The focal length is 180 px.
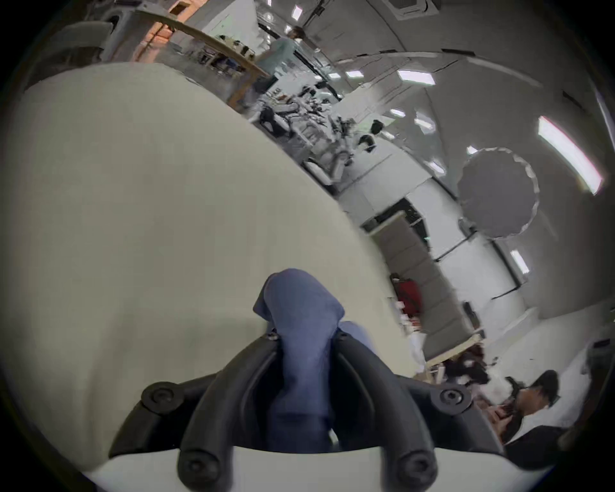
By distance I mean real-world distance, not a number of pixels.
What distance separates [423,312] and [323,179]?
88.19 inches

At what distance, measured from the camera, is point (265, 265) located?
12.23 inches

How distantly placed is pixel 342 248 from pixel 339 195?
3.23m

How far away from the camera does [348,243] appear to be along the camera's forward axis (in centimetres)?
90.2

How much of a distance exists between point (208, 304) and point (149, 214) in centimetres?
14.0

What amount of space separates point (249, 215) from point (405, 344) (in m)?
0.92

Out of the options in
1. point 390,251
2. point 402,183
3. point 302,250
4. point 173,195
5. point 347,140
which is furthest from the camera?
point 402,183

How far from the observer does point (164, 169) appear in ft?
0.74

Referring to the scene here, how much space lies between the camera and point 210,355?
151mm

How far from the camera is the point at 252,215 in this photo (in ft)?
1.20

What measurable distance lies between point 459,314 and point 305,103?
3868 millimetres

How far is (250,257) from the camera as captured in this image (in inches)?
11.49

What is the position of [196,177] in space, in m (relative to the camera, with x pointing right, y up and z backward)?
(-0.207, 0.129, -0.283)

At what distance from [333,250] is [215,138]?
548 mm

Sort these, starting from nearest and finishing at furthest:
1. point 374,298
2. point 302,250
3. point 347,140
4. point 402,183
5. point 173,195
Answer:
1. point 173,195
2. point 302,250
3. point 374,298
4. point 347,140
5. point 402,183

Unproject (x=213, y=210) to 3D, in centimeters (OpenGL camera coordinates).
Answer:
(-15.9, 6.1, -27.8)

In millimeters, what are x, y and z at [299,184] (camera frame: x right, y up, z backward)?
(-41, 292, -831)

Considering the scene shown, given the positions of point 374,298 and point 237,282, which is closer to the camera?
point 237,282

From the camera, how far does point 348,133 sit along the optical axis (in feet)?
6.87

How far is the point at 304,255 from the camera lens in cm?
44.9

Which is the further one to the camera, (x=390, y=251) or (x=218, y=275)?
(x=390, y=251)

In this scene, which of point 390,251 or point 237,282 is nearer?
point 237,282

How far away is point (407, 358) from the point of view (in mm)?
685
